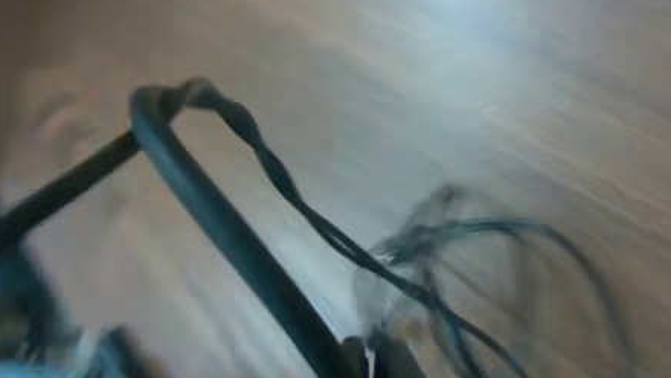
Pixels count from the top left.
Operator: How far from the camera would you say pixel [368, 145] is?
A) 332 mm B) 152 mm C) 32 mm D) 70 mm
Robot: A) 332 mm
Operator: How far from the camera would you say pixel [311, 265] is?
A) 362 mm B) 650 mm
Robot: A) 362 mm
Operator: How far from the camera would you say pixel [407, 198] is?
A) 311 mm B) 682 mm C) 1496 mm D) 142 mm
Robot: A) 311 mm
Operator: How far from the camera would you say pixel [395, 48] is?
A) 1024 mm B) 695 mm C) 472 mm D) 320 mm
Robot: D) 320 mm
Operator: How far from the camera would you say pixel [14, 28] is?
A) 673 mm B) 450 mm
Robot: A) 673 mm
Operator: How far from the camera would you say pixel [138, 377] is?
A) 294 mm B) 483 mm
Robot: B) 483 mm
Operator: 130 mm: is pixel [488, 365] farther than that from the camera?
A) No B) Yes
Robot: B) Yes
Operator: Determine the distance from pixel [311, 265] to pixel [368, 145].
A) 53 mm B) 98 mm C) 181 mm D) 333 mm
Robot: B) 98 mm
